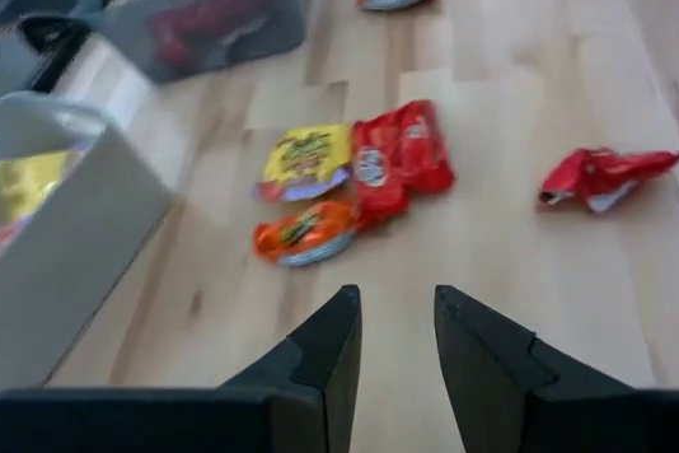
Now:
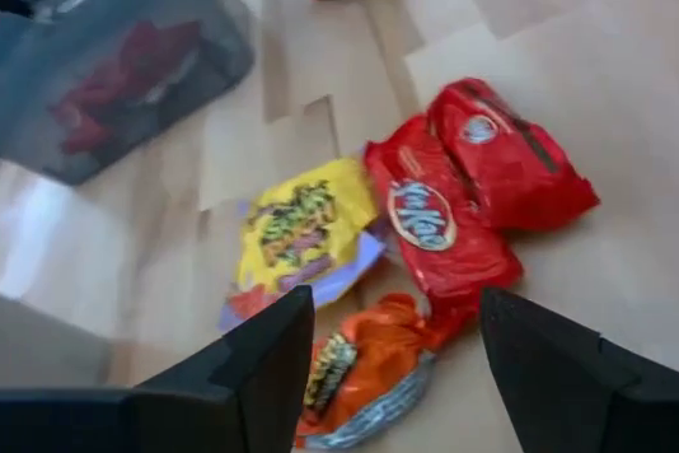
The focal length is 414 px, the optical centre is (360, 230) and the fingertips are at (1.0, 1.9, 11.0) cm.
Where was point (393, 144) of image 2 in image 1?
[372, 125]
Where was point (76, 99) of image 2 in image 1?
[171, 20]
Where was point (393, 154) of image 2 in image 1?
[370, 130]
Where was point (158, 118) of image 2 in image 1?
[227, 56]
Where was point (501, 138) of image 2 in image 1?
[422, 140]
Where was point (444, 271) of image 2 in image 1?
[372, 196]
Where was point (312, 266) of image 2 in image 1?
[307, 177]
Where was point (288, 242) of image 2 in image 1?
[297, 161]
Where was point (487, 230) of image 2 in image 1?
[401, 184]
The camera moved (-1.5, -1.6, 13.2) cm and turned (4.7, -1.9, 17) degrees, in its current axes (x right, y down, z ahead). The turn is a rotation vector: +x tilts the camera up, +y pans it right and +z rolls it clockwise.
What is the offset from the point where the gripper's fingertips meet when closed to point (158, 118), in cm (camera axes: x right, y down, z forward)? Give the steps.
In image 1: (227, 56)
Lens distortion: small
Without the rotation = (227, 56) rotated by (-4.7, 1.9, -17) degrees = (207, 138)
Parallax in x = 207 − 158 = 49 px
Pixels from centre = 207 − 360 = -153 px
Depth = (focal length × move right − pixels from centre × move ahead) / parallax = (414 × (-1.5) − (-153) × 13.2) / 49 = (-621 − (-2019.6)) / 49 = 1398.6 / 49 = 28.5 cm
Right of the camera ≈ -14.1 cm
Down from the camera ≈ -7.8 cm
From the fingertips = (right, down, depth) − fingertips = (-14.1, -7.8, 28.5) − (1.0, 1.9, 11.0) = (-15.1, -9.7, 17.5) cm
Is that point where the fingertips would close? no
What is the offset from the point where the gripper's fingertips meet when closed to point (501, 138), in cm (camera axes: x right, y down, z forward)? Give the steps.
In image 1: (422, 140)
Lens distortion: small
Without the rotation = (422, 140) rotated by (-4.7, 1.9, -17) degrees = (411, 158)
Parallax in x = 411 − 501 = -90 px
Pixels from centre = 411 − 360 = 51 px
Depth = (focal length × move right − pixels from centre × move ahead) / parallax = (414 × (-1.5) − 51 × 13.2) / (-90) = (-621 − 673.2) / (-90) = -1294.2 / (-90) = 14.4 cm
Right of the camera = (x − centre x) × depth / focal length = (501 − 360) × 14.4 / 414 = 4.9 cm
Down from the camera = (y − centre y) × depth / focal length = (138 − 230) × 14.4 / 414 = -3.2 cm
From the fingertips = (right, down, depth) − fingertips = (4.9, -3.2, 14.4) − (1.0, 1.9, 11.0) = (3.9, -5.1, 3.4) cm
Is that point where the fingertips would close? no
